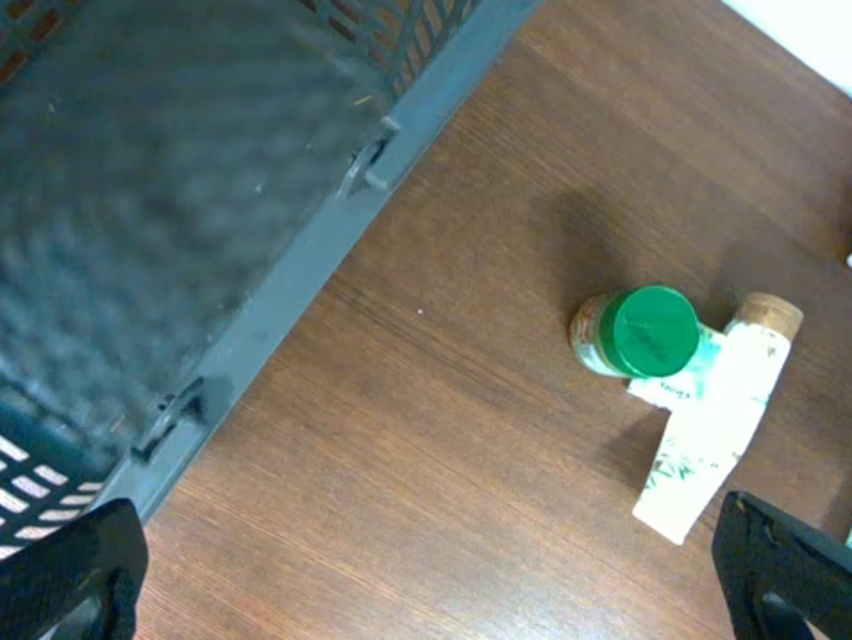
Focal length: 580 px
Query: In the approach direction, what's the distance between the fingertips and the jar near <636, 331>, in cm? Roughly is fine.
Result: 29cm
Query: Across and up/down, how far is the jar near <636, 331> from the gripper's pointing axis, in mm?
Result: Right: 142mm; down: 112mm
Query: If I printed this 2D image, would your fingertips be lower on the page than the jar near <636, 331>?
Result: Yes
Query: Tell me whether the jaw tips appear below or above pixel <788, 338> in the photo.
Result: Below
